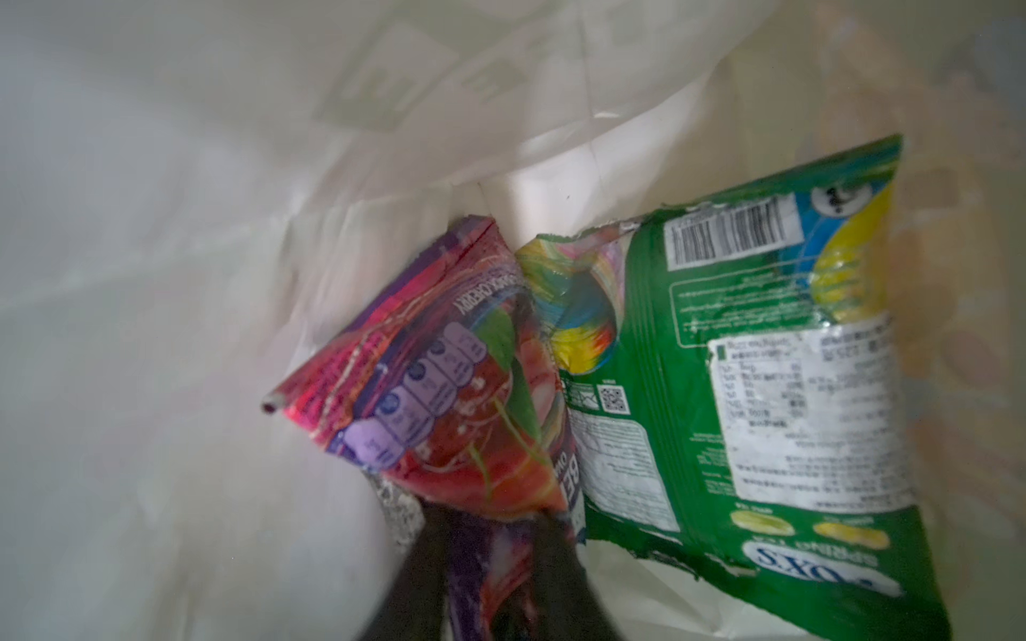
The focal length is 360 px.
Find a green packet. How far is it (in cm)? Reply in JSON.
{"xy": [714, 308], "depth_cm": 11.1}
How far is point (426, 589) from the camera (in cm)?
6.4
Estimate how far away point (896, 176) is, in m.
0.088
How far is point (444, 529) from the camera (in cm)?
7.8
